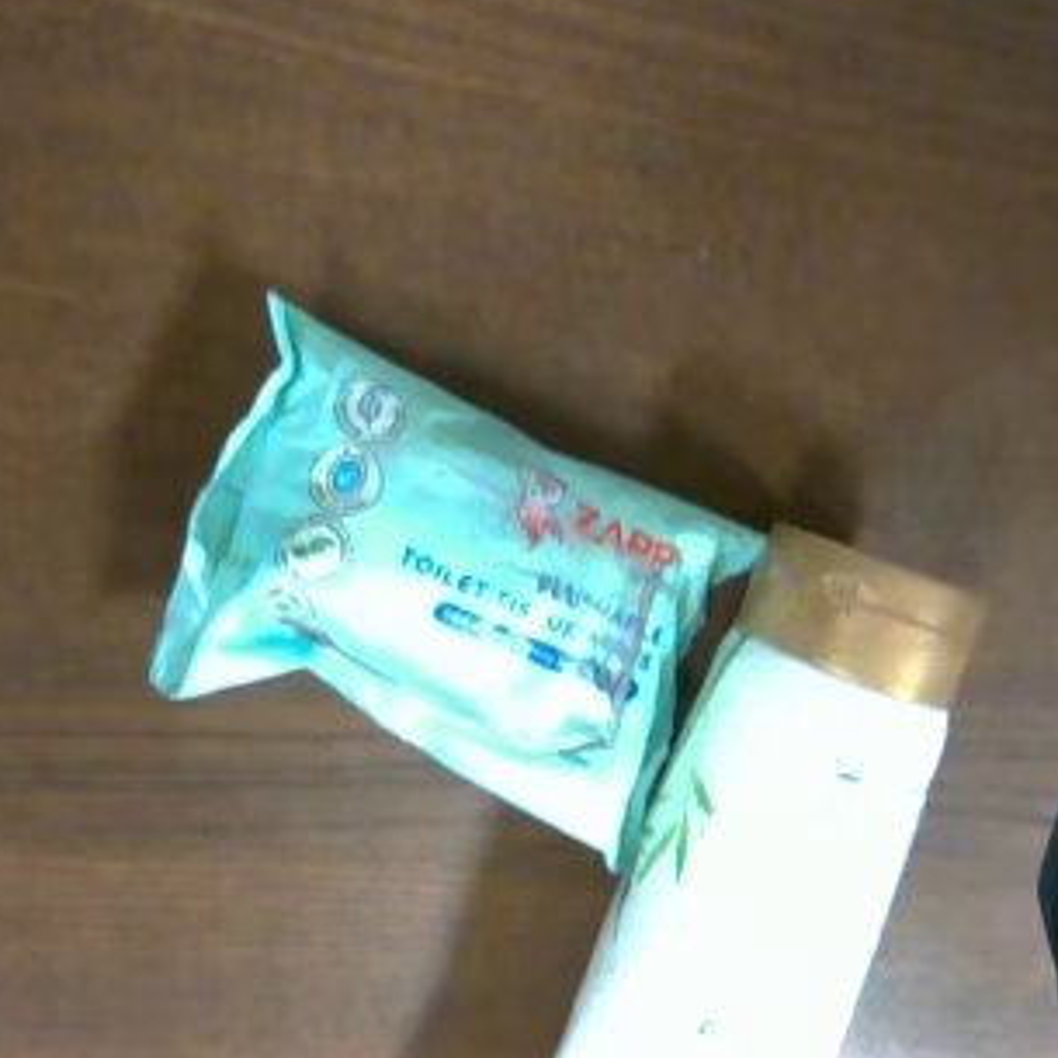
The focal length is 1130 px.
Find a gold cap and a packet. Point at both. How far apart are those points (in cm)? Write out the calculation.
Gold cap: pixel (848, 608), depth ≈ 23.3 cm
Packet: pixel (431, 563), depth ≈ 22.1 cm
Difference in the image plane ≈ 8.7 cm
Depth difference = 23.3 − 22.1 = 1.2 cm
Straight-line distance = √(difference in the image plane² + depth difference²) = √(8.7² + 1.2²) = 8.8 cm
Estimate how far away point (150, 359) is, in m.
0.238
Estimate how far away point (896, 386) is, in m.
0.274
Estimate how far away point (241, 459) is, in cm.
21.6
